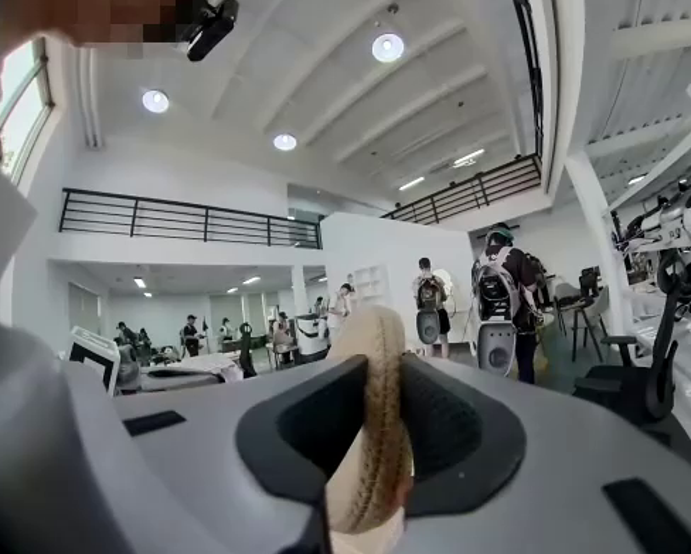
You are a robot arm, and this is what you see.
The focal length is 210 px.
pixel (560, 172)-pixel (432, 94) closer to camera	Pixel (560, 172).
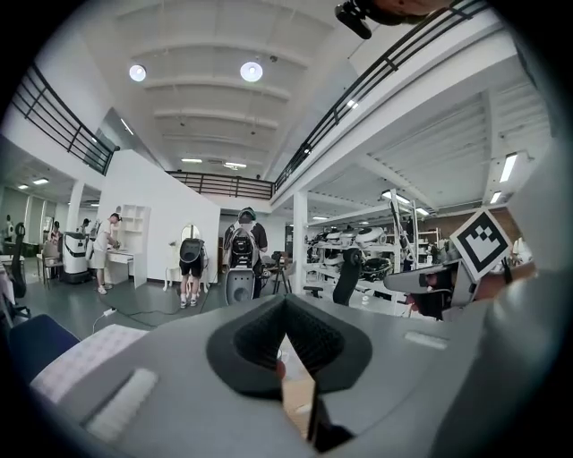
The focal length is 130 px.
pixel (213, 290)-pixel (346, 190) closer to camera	Pixel (213, 290).
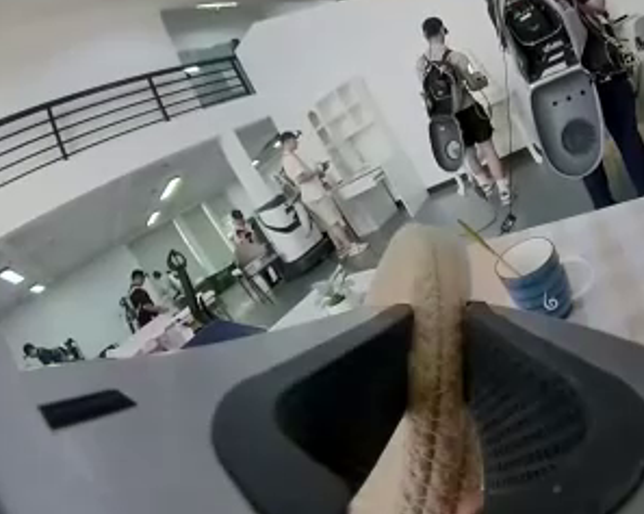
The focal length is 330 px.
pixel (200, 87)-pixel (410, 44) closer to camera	Pixel (410, 44).
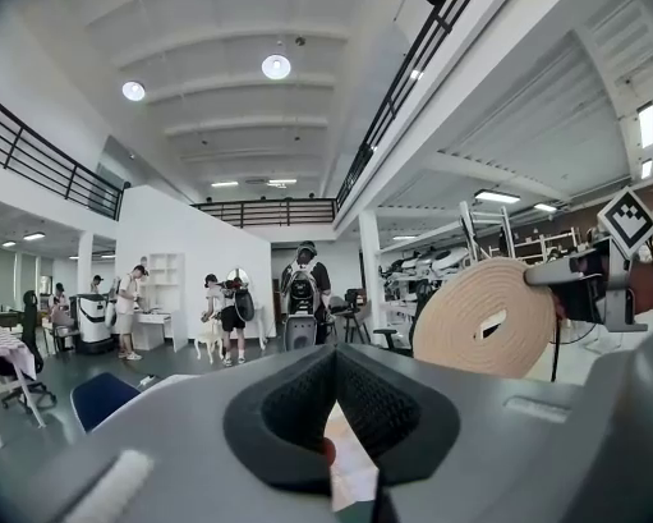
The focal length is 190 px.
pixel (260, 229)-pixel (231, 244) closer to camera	Pixel (231, 244).
